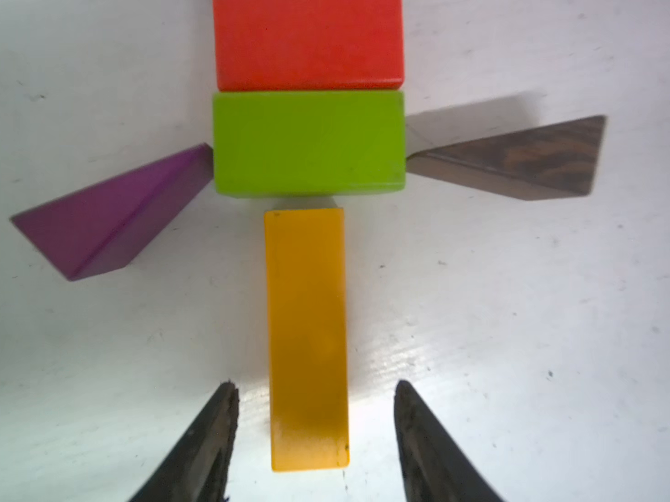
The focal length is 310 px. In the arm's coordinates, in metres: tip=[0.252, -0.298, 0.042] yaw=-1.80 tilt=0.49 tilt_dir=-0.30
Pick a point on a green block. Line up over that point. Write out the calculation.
Green block: at (308, 143)
Spot straight below the gripper: (315, 379)
Error right in the image ≈ -0.002 m
Error up in the image ≈ 0.074 m
Image right, in the arm's axes = (cos(yaw), sin(yaw)) = (cos(-1.80), sin(-1.80)) = (-0.227, -0.974)
Image up, in the arm's axes = (-sin(yaw), cos(yaw)) = (0.974, -0.227)
Move = error right * image right + error up * image up = -0.002 * (-0.227, -0.974) + 0.074 * (0.974, -0.227) = (0.073, -0.015) m
New position = tip + move = (0.252, -0.298) + (0.073, -0.015) = (0.325, -0.313) m
Length of the move = sqrt(0.073^2 + (-0.015)^2) = 0.075 m
Already lined up (within 0.02 m)? 0.075 >= 0.02, so no
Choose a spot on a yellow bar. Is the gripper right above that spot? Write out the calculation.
Yellow bar: at (307, 316)
Spot straight below the gripper: (315, 379)
Error right in the image ≈ -0.003 m
Error up in the image ≈ 0.021 m
Image right, in the arm's axes = (cos(yaw), sin(yaw)) = (cos(-1.80), sin(-1.80)) = (-0.227, -0.974)
Image up, in the arm's axes = (-sin(yaw), cos(yaw)) = (0.974, -0.227)
Move = error right * image right + error up * image up = -0.003 * (-0.227, -0.974) + 0.021 * (0.974, -0.227) = (0.021, -0.002) m
New position = tip + move = (0.252, -0.298) + (0.021, -0.002) = (0.273, -0.300) m
Length of the move = sqrt(0.021^2 + (-0.002)^2) = 0.021 m
Lined up (within 0.02 m)? 0.021 >= 0.02, so no
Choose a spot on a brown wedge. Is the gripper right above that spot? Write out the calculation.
Brown wedge: at (524, 161)
Spot straight below the gripper: (315, 379)
Error right in the image ≈ 0.069 m
Error up in the image ≈ 0.069 m
Image right, in the arm's axes = (cos(yaw), sin(yaw)) = (cos(-1.80), sin(-1.80)) = (-0.227, -0.974)
Image up, in the arm's axes = (-sin(yaw), cos(yaw)) = (0.974, -0.227)
Move = error right * image right + error up * image up = 0.069 * (-0.227, -0.974) + 0.069 * (0.974, -0.227) = (0.052, -0.083) m
New position = tip + move = (0.252, -0.298) + (0.052, -0.083) = (0.304, -0.381) m
Length of the move = sqrt(0.052^2 + (-0.083)^2) = 0.098 m
Lined up (within 0.02 m)? 0.098 >= 0.02, so no
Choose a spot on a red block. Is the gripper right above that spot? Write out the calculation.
Red block: at (308, 38)
Spot straight below the gripper: (315, 379)
Error right in the image ≈ -0.002 m
Error up in the image ≈ 0.105 m
Image right, in the arm's axes = (cos(yaw), sin(yaw)) = (cos(-1.80), sin(-1.80)) = (-0.227, -0.974)
Image up, in the arm's axes = (-sin(yaw), cos(yaw)) = (0.974, -0.227)
Move = error right * image right + error up * image up = -0.002 * (-0.227, -0.974) + 0.105 * (0.974, -0.227) = (0.103, -0.022) m
New position = tip + move = (0.252, -0.298) + (0.103, -0.022) = (0.355, -0.320) m
Length of the move = sqrt(0.103^2 + (-0.022)^2) = 0.105 m
Lined up (within 0.02 m)? 0.105 >= 0.02, so no
